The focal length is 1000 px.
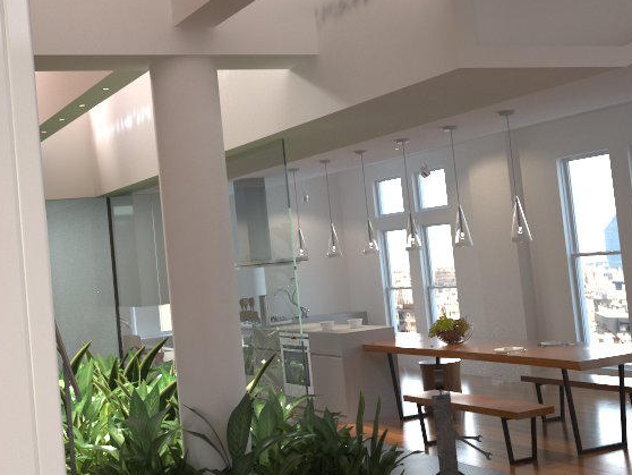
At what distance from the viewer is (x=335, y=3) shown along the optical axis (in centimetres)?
481

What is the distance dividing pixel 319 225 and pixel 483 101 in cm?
932

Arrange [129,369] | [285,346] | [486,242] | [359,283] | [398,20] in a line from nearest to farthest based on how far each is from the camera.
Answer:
[398,20]
[285,346]
[129,369]
[486,242]
[359,283]

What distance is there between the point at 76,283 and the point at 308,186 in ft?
19.7

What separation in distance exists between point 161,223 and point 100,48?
3.33m

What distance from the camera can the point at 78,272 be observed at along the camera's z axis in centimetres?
876

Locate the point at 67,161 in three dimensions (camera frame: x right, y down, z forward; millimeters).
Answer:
(-2183, -665, 8682)

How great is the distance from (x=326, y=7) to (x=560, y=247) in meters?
6.33

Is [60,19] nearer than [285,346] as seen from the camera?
Yes

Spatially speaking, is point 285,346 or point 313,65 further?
point 285,346

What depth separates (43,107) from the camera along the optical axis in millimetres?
7032

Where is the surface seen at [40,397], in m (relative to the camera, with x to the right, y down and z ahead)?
(-0.31, 0.18, 1.13)

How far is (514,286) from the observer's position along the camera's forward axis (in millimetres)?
11080

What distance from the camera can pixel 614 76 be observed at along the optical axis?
21.2 ft

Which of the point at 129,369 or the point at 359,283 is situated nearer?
the point at 129,369

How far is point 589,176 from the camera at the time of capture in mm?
10287

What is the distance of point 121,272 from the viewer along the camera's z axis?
8706 mm

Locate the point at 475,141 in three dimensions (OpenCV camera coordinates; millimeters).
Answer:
(1793, -1093, 11465)

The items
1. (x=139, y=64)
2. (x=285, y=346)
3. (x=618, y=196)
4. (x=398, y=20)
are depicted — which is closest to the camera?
(x=398, y=20)

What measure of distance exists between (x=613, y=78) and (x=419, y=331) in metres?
6.86

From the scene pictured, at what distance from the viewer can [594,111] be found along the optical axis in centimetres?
991

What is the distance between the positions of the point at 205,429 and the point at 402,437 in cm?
417

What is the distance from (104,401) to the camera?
256 inches
